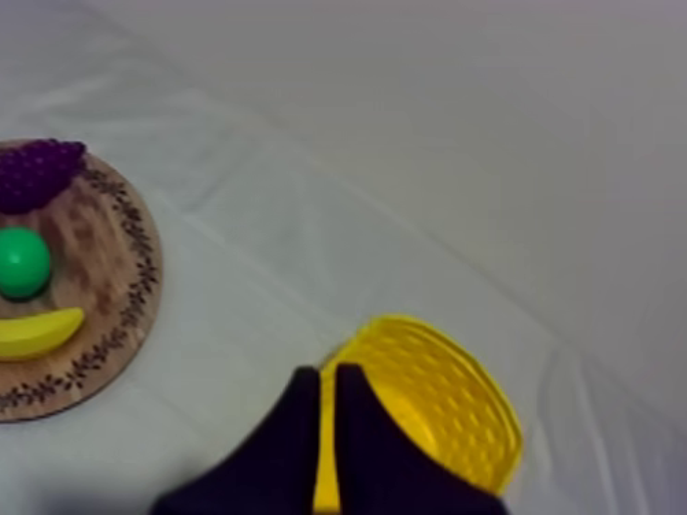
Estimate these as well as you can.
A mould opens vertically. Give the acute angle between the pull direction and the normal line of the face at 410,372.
83 degrees
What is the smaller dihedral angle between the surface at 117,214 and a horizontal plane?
9 degrees
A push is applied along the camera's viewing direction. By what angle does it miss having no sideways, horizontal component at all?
39 degrees
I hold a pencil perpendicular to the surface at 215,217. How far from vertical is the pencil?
0 degrees
